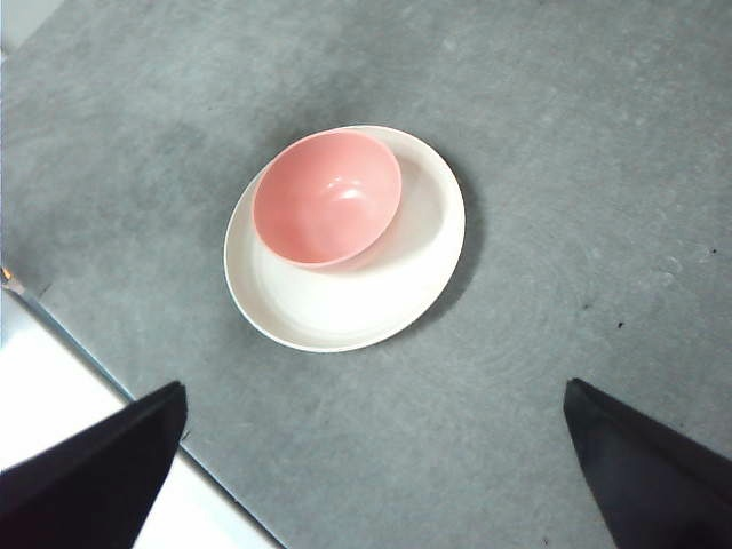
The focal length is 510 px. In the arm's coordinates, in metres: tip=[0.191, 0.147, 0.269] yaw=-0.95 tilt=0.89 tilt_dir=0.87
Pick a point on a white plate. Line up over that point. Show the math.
White plate: at (344, 308)
Spot straight below the gripper: (486, 489)
Offset right in the image ≈ -0.095 m
Offset up in the image ≈ 0.130 m
Image right, in the arm's axes = (cos(yaw), sin(yaw)) = (cos(-0.95), sin(-0.95)) = (0.582, -0.813)
Image up, in the arm's axes = (-sin(yaw), cos(yaw)) = (0.813, 0.582)
Move = offset right × image right + offset up × image up = -0.095 × (0.582, -0.813) + 0.130 × (0.813, 0.582) = (0.050, 0.153) m
New position = tip + move = (0.191, 0.147) + (0.050, 0.153) = (0.241, 0.300) m
Distance to move = √(0.050² + 0.153²) = 0.161 m
Lined up to begin with (within 0.02 m)? 0.161 ≥ 0.02, so no
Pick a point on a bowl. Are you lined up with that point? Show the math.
Bowl: at (328, 193)
Spot straight below the gripper: (486, 489)
Offset right in the image ≈ -0.107 m
Offset up in the image ≈ 0.232 m
Image right, in the arm's axes = (cos(yaw), sin(yaw)) = (cos(-0.95), sin(-0.95)) = (0.582, -0.813)
Image up, in the arm's axes = (-sin(yaw), cos(yaw)) = (0.813, 0.582)
Move = offset right × image right + offset up × image up = -0.107 × (0.582, -0.813) + 0.232 × (0.813, 0.582) = (0.126, 0.222) m
New position = tip + move = (0.191, 0.147) + (0.126, 0.222) = (0.317, 0.369) m
Distance to move = √(0.126² + 0.222²) = 0.255 m
Lined up (within 0.02 m)? 0.255 ≥ 0.02, so no
